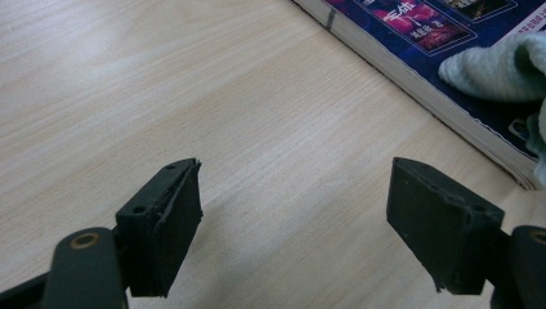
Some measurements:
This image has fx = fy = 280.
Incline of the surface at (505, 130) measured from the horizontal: 3 deg
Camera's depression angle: 63 deg
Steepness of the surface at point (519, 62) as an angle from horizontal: 48 deg
